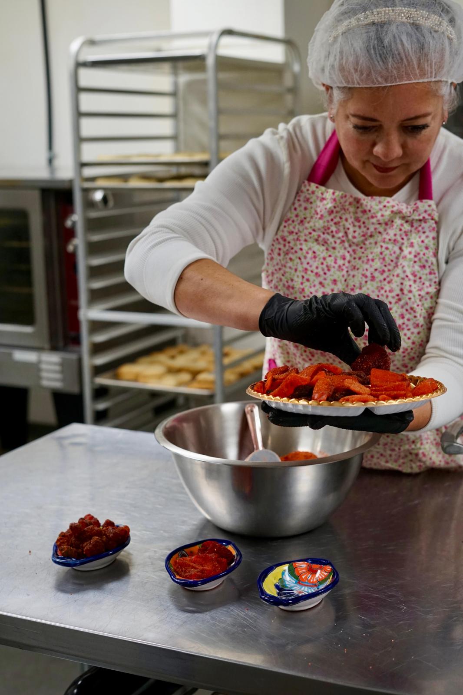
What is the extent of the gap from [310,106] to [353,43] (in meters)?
1.97

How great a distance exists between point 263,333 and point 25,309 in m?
2.11

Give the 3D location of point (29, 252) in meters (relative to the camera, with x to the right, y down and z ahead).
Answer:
(-0.84, -0.39, 3.10)

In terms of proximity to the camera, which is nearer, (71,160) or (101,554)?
(101,554)

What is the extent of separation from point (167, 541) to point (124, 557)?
0.08 m

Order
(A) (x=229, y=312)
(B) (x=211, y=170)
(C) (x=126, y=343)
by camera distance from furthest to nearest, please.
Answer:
(C) (x=126, y=343)
(B) (x=211, y=170)
(A) (x=229, y=312)

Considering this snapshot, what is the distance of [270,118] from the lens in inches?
128

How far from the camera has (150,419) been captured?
11.6 feet

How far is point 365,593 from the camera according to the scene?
1.09 meters

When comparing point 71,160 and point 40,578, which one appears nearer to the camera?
point 40,578

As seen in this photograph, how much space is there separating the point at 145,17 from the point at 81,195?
44.7 inches

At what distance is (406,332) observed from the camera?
1.54m

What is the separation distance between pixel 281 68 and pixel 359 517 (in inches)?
87.8

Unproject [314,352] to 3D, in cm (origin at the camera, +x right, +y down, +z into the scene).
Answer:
(18, 1, 159)

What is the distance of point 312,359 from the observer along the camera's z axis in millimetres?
1613

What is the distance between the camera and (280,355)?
167 cm

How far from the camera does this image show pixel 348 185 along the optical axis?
160 cm

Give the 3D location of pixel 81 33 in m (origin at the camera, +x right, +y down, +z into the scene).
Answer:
(-0.73, -1.53, 3.63)

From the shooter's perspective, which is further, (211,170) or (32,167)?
(32,167)

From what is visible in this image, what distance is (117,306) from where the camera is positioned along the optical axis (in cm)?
331

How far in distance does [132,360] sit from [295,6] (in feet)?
5.45

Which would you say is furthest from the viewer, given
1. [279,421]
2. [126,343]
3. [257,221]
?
[126,343]

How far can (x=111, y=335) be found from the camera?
10.2ft
